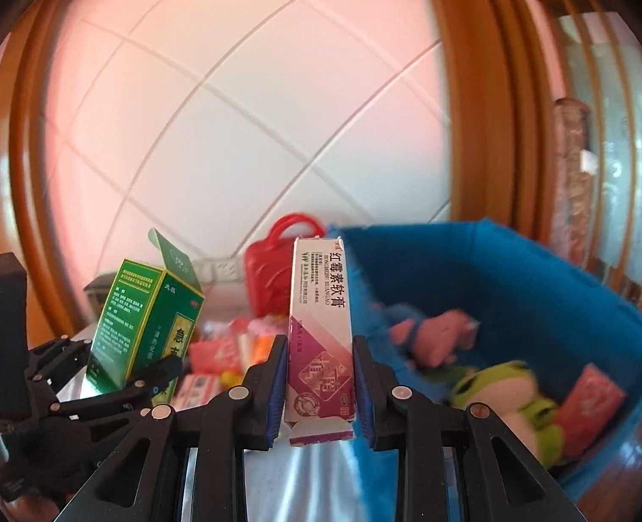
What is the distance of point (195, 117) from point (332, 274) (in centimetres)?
74.1

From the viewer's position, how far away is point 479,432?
0.171 ft

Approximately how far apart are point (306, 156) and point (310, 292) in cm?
66.0

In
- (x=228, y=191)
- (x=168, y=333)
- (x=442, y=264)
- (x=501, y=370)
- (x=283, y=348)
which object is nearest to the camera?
(x=283, y=348)

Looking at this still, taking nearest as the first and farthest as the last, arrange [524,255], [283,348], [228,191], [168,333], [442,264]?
[283,348]
[168,333]
[524,255]
[442,264]
[228,191]

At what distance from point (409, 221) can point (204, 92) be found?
746mm

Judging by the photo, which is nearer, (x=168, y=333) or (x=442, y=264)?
(x=168, y=333)

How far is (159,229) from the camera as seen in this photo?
707 mm

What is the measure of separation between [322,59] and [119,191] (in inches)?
29.10

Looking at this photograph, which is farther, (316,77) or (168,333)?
(316,77)

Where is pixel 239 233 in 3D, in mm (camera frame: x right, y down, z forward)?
(-242, -84, 751)

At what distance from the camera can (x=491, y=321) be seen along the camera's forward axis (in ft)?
1.627

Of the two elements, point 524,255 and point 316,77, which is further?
point 316,77

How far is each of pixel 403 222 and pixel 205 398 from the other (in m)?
0.729

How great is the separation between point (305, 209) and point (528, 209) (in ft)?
2.478

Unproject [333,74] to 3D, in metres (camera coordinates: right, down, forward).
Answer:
(0.037, -0.538, 0.618)

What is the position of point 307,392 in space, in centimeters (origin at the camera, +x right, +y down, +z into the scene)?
(-0.5, 5.4, 9.8)

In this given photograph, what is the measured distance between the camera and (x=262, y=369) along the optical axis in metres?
0.091

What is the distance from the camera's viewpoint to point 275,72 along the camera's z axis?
59.7cm

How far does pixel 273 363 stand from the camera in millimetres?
93

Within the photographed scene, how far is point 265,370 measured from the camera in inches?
3.51

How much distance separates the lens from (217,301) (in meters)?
0.810

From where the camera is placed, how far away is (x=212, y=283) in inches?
30.93
